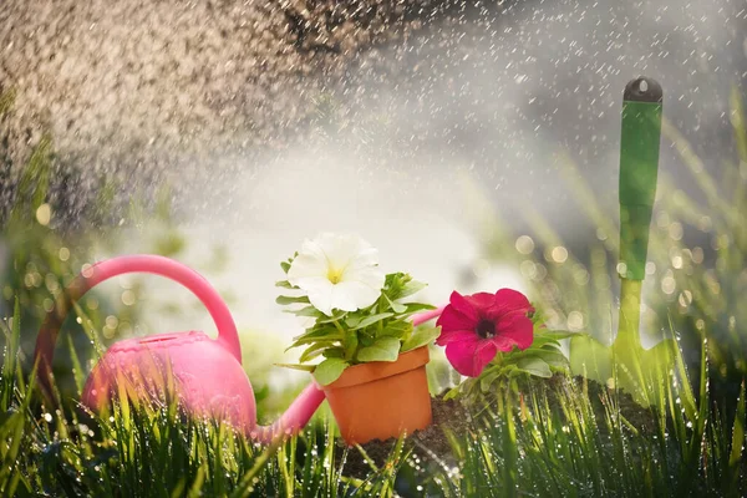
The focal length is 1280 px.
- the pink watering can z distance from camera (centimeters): 94
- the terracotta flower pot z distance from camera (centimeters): 94
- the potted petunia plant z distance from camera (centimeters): 94
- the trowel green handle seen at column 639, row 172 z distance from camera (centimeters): 97
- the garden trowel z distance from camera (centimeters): 98
